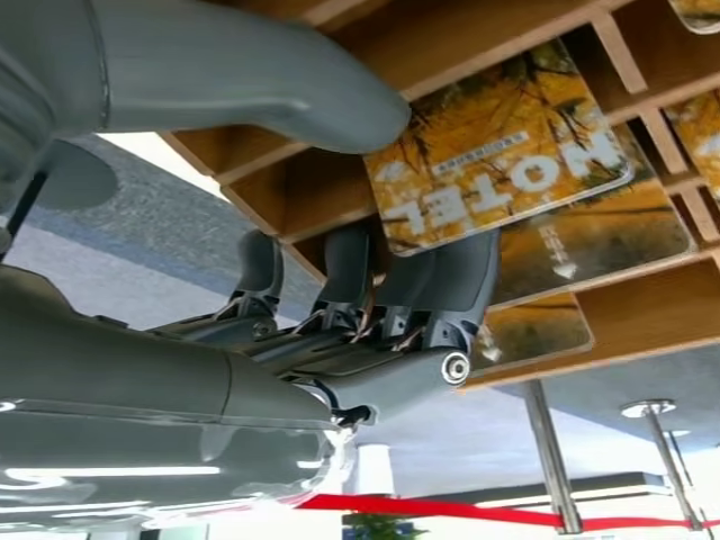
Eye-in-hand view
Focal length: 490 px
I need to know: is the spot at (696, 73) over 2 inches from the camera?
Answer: Yes.
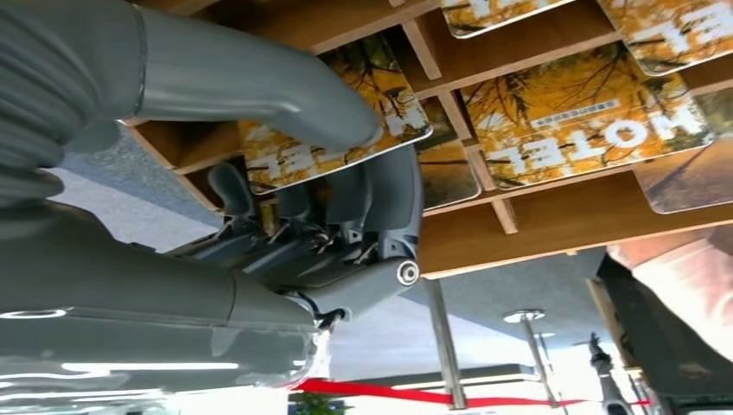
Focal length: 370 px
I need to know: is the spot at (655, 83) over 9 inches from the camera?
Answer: No.
